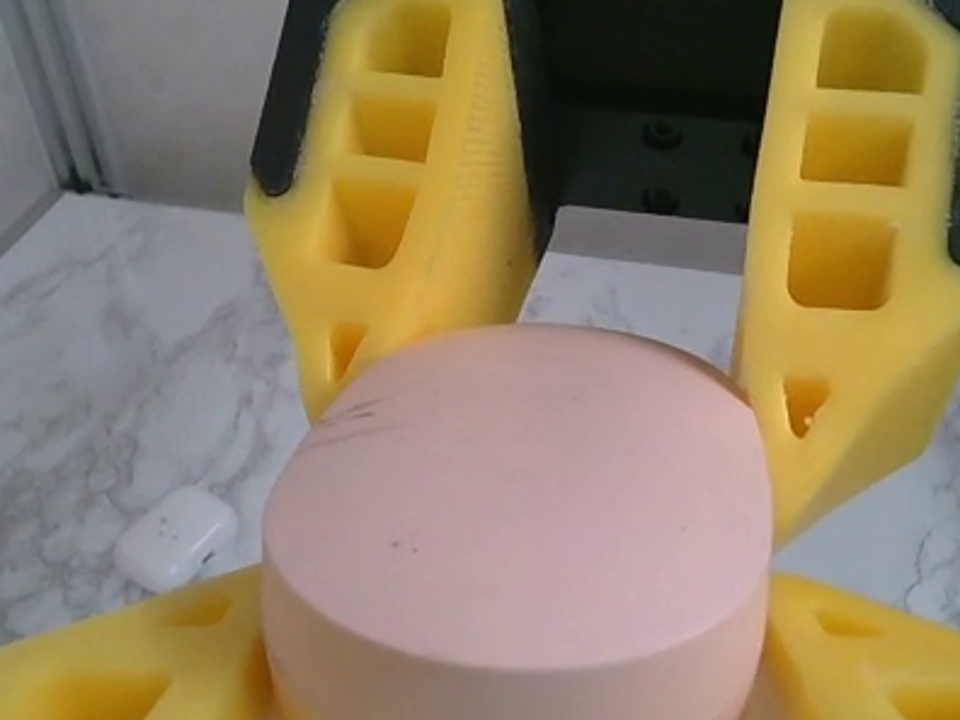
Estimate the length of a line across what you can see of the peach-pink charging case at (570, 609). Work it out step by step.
Real size ≈ 3.7 cm
Edges: (262, 600), (764, 615)
Size in the image = sqrt((764 - 262)^2 + (615 - 600)^2) = 502 px
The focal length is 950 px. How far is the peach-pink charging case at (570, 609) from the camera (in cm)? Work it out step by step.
Depth = focal length * real size / size in the image = 950 * 3.7 / 502 = 7.0 cm
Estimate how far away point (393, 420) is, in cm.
8.3
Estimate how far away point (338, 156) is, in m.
0.109
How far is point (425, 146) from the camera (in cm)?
11.2
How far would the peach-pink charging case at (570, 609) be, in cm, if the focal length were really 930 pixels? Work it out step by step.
Depth = focal length * real size / size in the image = 930 * 3.7 / 502 = 6.9 cm
